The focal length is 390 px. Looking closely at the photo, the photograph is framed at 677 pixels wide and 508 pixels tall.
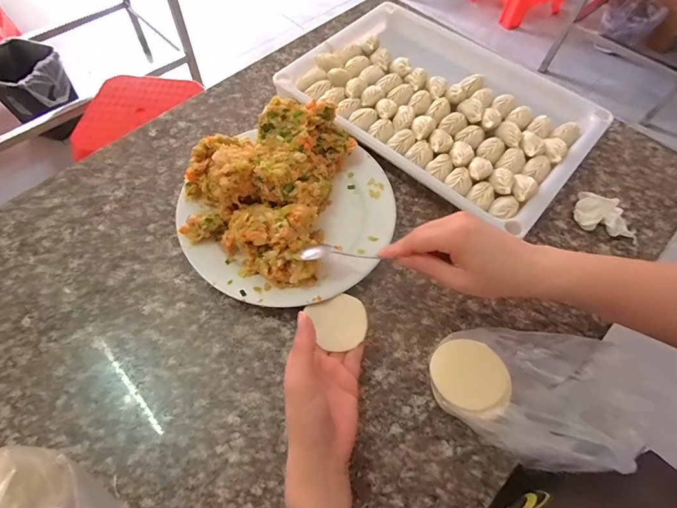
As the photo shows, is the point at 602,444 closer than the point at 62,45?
Yes

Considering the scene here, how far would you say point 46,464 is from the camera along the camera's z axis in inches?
12.17

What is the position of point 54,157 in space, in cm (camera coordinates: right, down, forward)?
(-111.8, -38.2, 146.7)

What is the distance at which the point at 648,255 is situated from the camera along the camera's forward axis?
472mm

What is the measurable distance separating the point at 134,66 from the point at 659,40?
2.277 m

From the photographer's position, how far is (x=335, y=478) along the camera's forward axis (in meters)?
0.304

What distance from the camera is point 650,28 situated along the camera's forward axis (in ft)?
5.425

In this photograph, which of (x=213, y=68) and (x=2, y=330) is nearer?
(x=2, y=330)

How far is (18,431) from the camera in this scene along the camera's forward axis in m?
0.351

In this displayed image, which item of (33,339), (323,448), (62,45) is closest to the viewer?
(323,448)

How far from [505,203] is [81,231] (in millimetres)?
494

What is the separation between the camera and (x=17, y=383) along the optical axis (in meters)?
0.368

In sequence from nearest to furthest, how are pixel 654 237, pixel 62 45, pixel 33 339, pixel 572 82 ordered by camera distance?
pixel 33 339, pixel 654 237, pixel 62 45, pixel 572 82

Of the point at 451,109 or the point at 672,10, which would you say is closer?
the point at 451,109

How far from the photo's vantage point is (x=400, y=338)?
16.18 inches

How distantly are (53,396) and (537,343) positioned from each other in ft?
1.558

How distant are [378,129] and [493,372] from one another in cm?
30.8

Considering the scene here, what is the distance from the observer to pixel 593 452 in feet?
1.042

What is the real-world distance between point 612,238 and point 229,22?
225.1cm

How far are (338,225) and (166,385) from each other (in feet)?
0.819

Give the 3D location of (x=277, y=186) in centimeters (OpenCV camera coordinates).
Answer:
(-6.7, -7.3, 41.4)

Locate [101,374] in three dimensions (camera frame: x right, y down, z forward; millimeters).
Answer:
(-236, 120, 376)

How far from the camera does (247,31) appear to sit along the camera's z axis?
201.7cm
